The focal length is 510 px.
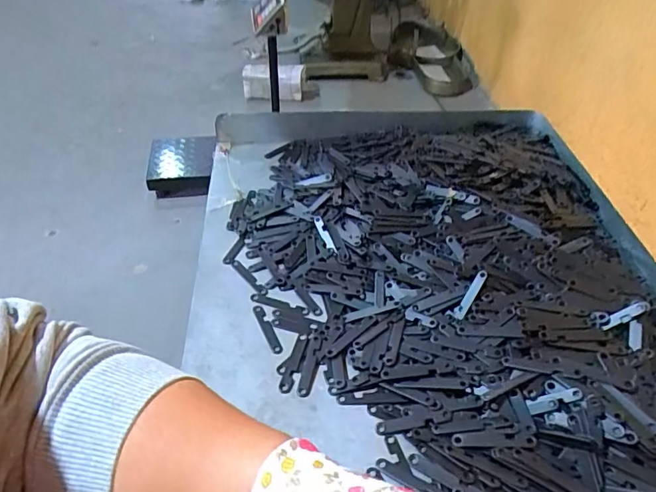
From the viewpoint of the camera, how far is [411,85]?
2.481 m

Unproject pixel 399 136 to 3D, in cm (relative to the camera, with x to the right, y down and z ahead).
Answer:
(8.8, -13.4, 62.5)

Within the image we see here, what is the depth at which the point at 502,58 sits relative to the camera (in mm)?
2279

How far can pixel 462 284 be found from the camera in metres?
0.416

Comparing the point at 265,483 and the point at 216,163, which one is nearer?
the point at 265,483

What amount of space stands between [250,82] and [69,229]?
1.093m

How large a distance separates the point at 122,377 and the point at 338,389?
5.94 inches

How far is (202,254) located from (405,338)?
0.206m

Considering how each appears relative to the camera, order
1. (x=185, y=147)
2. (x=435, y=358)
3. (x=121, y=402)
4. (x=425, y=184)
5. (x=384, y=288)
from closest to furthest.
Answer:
1. (x=121, y=402)
2. (x=435, y=358)
3. (x=384, y=288)
4. (x=425, y=184)
5. (x=185, y=147)

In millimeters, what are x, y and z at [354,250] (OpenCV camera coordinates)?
(24, 5, 460)

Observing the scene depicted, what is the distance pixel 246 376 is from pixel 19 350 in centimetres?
15.0

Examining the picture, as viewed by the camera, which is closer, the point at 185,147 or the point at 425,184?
the point at 425,184

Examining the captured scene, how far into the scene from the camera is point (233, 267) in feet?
1.524

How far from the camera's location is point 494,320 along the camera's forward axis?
39.2 cm

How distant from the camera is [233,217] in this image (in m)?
0.512

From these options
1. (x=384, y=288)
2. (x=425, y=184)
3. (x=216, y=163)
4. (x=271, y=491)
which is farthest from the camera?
(x=216, y=163)

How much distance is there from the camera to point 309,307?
1.400 feet

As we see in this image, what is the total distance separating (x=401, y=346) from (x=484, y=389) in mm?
67

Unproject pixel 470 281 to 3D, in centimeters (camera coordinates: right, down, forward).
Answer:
(11.7, 2.9, 41.7)

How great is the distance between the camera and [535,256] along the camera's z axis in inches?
16.72

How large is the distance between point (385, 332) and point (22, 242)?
1.651 metres

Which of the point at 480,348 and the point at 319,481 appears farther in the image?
the point at 480,348

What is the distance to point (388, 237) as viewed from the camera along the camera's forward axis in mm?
468
